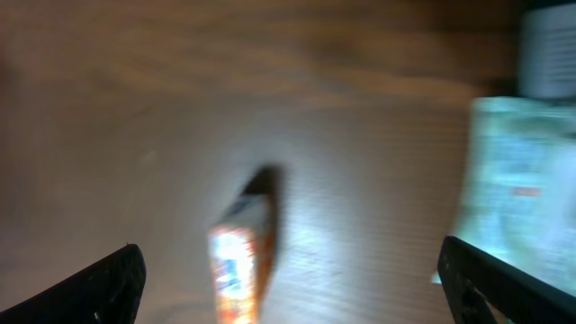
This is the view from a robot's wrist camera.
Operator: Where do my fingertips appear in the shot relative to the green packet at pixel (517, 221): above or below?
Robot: below
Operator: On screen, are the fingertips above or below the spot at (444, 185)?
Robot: below
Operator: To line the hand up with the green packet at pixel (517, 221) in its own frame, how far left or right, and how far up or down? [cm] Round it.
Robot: 13 cm right / 3 cm down
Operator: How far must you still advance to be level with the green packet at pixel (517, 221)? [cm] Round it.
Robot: approximately 6 cm
